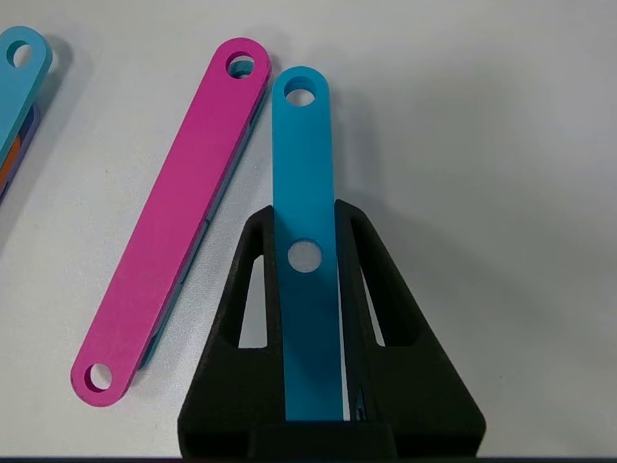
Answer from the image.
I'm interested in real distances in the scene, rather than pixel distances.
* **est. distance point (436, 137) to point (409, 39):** 3.6 cm
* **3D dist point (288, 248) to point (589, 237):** 9.8 cm
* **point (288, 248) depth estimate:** 12.6 cm
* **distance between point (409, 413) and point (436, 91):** 11.1 cm
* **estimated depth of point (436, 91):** 14.7 cm
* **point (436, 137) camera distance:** 14.6 cm
